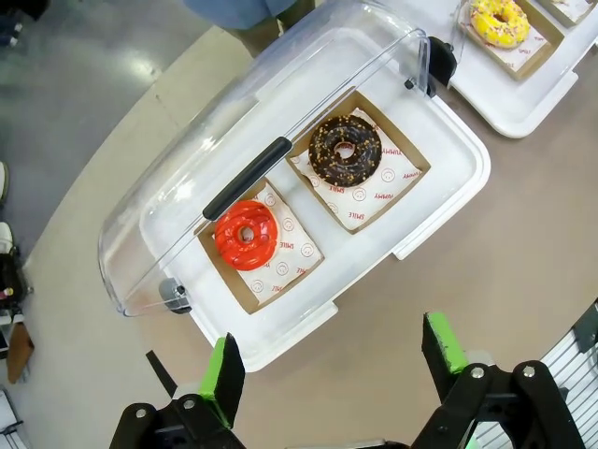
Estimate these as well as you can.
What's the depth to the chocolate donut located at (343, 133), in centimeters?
Around 41.2 centimetres.
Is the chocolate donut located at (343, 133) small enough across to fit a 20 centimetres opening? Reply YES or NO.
YES
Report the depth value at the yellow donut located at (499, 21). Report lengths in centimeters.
Roughly 35.9 centimetres.
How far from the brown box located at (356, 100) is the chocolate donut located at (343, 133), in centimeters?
They're about 5.0 centimetres apart.
